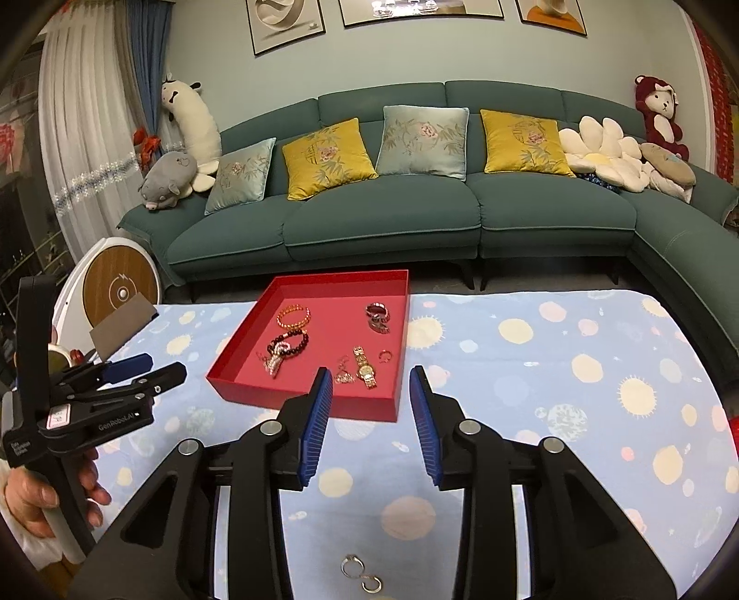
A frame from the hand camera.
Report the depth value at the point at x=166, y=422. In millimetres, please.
308 millimetres, roughly.
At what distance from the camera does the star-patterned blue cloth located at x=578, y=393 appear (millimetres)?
The star-patterned blue cloth located at x=578, y=393 sits about 255 millimetres away.
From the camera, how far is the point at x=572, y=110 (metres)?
Around 1.020 metres.
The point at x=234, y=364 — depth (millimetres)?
About 369 millimetres.
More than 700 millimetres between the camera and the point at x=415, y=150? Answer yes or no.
yes
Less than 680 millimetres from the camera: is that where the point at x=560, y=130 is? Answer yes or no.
no
